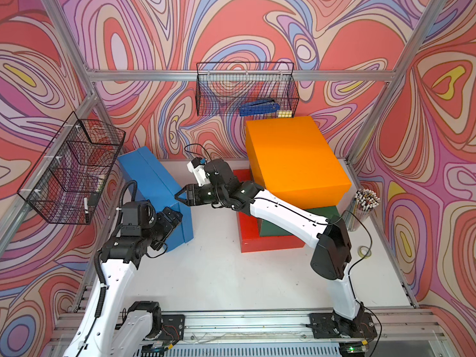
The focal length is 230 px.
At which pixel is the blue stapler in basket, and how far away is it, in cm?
(250, 108), 83.0 cm
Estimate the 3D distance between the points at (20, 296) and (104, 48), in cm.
82.6
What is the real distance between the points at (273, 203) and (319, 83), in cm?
66.4
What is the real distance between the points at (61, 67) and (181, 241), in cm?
73.5
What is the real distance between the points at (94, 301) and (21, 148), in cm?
48.5
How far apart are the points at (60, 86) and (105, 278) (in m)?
0.681
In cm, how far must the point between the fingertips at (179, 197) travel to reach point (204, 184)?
11.2
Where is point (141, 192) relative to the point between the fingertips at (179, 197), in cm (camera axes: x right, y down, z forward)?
-12.5, -1.6, 0.0
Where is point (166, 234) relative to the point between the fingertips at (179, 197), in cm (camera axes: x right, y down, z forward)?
-1.7, 10.4, -8.8
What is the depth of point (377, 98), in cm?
100.1
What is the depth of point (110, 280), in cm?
47.2
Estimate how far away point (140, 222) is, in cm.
58.7
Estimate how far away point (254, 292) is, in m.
0.825
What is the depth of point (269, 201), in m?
0.572
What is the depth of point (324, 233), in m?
0.511
